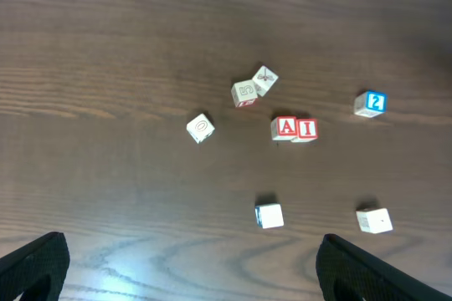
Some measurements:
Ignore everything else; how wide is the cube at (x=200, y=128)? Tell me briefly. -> The real-world width of the cube at (x=200, y=128) is close to 3.2 centimetres.
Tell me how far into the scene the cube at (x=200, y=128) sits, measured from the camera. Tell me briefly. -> The z-distance from the camera to the cube at (x=200, y=128) is 39.9 centimetres.
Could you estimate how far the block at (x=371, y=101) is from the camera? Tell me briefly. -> Measured from the camera, the block at (x=371, y=101) is 41.4 centimetres away.
